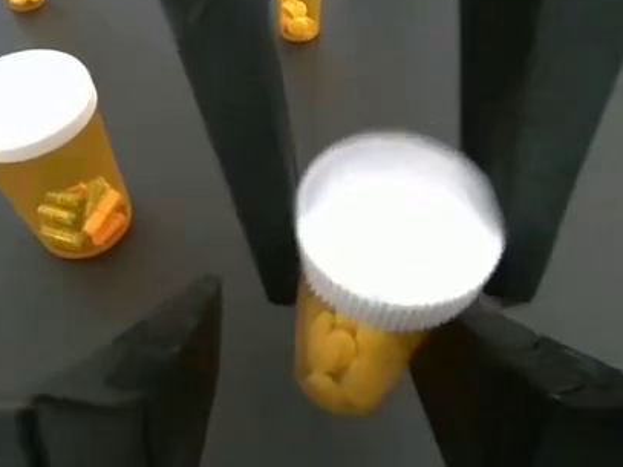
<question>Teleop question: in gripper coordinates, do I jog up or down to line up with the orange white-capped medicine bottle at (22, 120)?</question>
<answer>up</answer>
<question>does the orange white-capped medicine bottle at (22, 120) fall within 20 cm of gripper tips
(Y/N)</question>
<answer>Y</answer>
